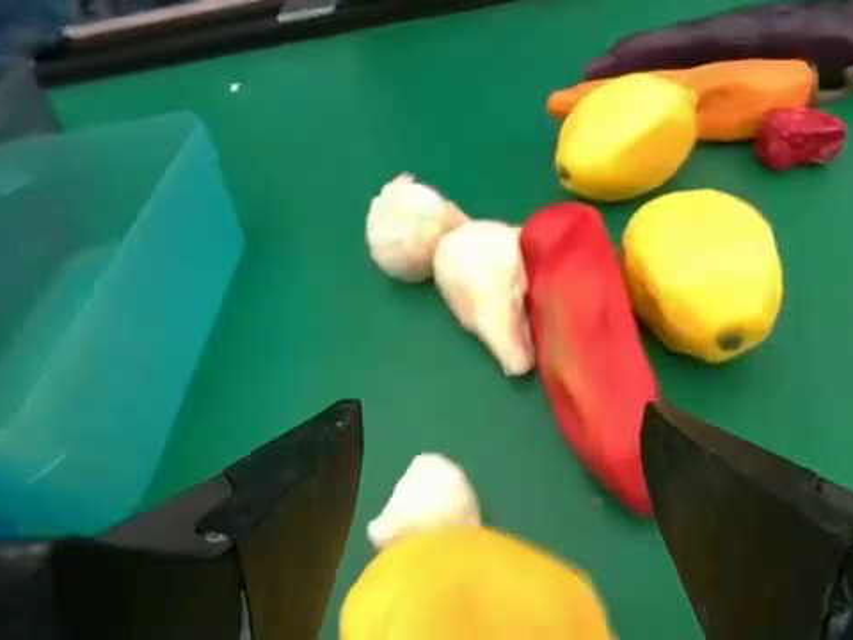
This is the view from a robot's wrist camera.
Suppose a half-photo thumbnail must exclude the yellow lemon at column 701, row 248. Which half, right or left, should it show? left
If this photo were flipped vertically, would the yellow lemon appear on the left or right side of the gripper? right
